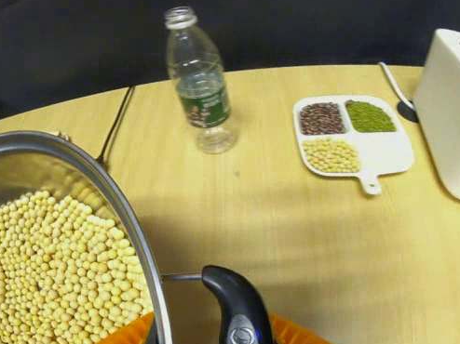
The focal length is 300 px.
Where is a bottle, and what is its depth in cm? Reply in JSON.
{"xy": [192, 55], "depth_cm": 28.4}
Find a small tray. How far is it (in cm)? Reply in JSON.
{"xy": [383, 148], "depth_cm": 33.3}
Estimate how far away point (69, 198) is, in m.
0.211
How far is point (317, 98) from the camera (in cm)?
42.1
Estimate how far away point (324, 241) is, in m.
0.301
